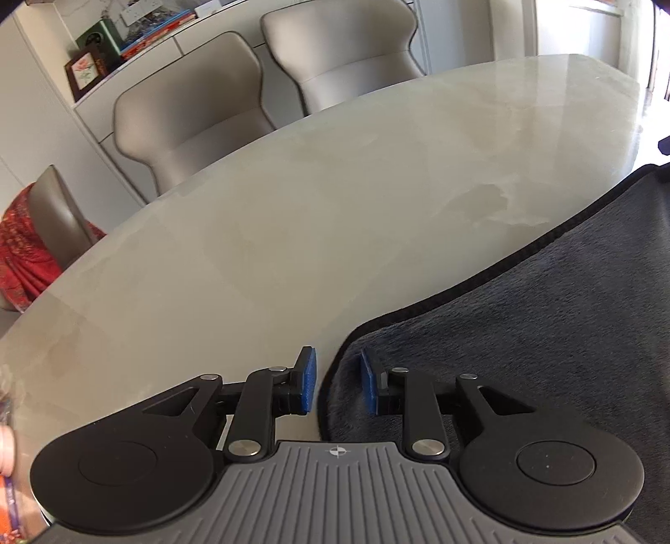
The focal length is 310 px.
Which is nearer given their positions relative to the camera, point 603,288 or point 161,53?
point 603,288

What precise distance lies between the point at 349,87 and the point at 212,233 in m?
0.757

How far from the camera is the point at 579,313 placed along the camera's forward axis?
0.471ft

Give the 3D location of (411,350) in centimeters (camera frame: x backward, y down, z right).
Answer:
(-15.3, 3.5, 3.9)

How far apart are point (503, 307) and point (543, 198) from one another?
0.380ft

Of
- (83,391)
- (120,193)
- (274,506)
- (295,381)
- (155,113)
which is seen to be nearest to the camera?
(274,506)

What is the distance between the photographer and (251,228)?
263 mm

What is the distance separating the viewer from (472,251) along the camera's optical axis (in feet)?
0.631

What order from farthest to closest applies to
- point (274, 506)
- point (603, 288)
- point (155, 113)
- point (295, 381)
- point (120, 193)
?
point (120, 193) → point (155, 113) → point (603, 288) → point (295, 381) → point (274, 506)

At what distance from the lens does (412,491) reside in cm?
4.8

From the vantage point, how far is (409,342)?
15.5 cm

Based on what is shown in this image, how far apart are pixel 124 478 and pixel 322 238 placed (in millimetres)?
207

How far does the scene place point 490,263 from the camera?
7.21 inches

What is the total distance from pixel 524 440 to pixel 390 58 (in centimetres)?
100.7

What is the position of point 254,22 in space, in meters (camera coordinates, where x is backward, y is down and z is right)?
(-0.690, -0.800, -0.250)

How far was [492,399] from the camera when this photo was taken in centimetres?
8.1

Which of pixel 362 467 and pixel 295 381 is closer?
pixel 362 467

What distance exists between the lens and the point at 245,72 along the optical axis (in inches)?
25.46

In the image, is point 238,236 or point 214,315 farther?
point 238,236

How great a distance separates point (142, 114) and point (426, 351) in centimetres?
88.5

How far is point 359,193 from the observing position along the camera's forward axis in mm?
251

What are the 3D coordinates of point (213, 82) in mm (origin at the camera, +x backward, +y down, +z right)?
(-652, -524, -319)

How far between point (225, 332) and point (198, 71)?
77.3 cm
